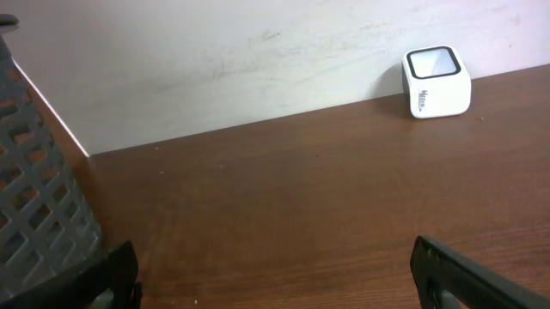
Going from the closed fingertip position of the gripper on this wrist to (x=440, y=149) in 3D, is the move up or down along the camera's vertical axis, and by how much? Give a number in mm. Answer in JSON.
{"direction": "up", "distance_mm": 41}

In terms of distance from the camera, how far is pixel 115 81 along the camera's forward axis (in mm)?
604

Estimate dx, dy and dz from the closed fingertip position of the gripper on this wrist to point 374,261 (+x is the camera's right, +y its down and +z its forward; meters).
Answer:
(0.097, 0.071, 0.177)

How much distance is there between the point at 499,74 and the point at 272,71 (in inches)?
18.15

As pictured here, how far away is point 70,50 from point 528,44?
0.91 m

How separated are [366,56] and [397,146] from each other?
0.739 feet

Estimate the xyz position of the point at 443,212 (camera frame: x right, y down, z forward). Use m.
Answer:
(0.183, 0.063, 0.303)

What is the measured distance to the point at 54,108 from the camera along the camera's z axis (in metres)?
0.65

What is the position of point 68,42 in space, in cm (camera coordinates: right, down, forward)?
(-42.6, -23.1, 56.6)

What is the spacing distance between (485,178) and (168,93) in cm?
58.9

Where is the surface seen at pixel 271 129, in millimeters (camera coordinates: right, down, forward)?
(-9, -55, 589)

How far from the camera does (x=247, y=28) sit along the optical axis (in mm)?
539

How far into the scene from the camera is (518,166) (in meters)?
0.34

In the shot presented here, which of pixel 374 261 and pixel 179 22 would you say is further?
pixel 179 22

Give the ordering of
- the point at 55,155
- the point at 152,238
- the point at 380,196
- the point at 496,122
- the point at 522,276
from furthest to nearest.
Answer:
the point at 496,122, the point at 152,238, the point at 380,196, the point at 55,155, the point at 522,276

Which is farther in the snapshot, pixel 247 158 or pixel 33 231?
pixel 247 158

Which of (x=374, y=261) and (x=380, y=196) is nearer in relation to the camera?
(x=374, y=261)

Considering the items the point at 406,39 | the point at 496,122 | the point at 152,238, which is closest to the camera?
the point at 152,238

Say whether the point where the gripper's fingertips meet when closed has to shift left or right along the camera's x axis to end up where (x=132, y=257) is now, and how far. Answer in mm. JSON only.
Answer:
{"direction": "left", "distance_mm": 48}

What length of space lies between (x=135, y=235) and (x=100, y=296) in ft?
1.14

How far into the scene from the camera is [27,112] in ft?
0.83

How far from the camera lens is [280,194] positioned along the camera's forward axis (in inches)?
15.56

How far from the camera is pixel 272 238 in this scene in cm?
32.9

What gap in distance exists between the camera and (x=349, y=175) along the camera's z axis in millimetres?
396

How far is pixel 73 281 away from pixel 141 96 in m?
0.63

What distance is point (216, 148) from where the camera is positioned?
572 millimetres

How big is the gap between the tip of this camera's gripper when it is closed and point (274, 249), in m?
0.23
